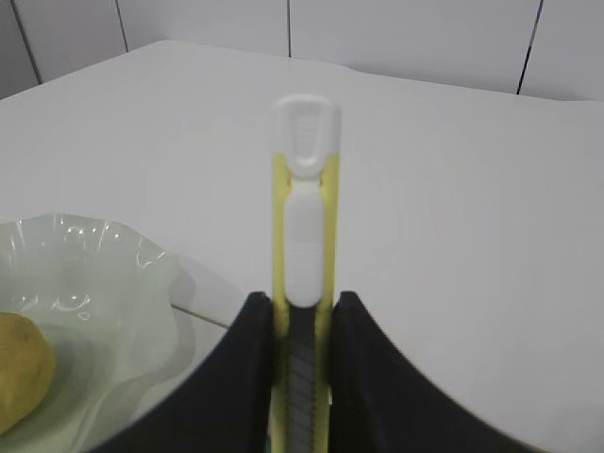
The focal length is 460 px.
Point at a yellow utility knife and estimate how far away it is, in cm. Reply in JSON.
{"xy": [307, 118], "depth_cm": 9.9}
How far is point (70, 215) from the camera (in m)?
0.360
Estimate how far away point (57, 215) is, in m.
0.359
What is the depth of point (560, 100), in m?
0.705
